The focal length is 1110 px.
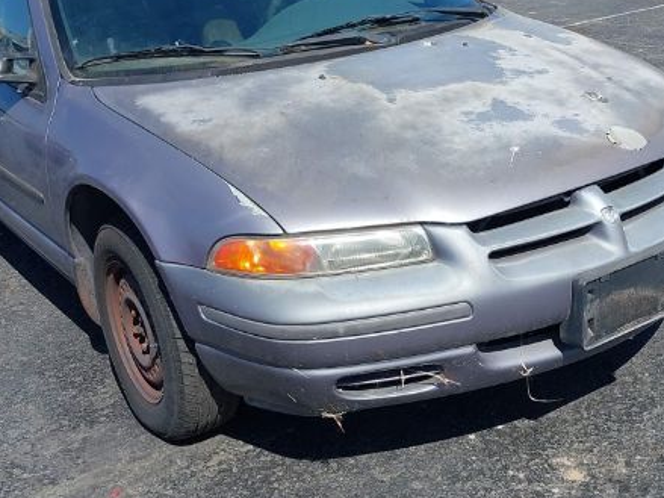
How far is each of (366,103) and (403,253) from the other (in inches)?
25.4

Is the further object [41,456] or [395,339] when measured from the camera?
[41,456]

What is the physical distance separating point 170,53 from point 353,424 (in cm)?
141

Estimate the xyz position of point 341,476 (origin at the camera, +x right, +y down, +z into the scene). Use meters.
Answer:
(0.03, 0.67, 3.30)

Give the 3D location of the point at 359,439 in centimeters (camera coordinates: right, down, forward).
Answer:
(9, 59, 349)

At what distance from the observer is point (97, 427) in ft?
12.2

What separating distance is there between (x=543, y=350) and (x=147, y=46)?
1.77 meters

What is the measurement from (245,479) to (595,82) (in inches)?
66.0

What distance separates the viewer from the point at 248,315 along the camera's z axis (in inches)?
115

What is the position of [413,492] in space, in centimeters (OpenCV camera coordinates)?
(23, 69, 316)

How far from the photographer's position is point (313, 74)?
362 cm

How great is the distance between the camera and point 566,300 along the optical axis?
2969 mm

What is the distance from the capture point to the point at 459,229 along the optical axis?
2.92 m

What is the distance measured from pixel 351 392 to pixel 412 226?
0.48 meters

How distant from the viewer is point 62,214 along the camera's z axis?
3734 millimetres

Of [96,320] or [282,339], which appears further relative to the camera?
[96,320]

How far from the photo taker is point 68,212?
3704 millimetres

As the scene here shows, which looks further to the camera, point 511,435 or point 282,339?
point 511,435

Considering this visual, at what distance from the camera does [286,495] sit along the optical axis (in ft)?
10.6

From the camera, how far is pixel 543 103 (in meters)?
3.38

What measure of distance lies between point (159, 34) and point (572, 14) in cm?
774
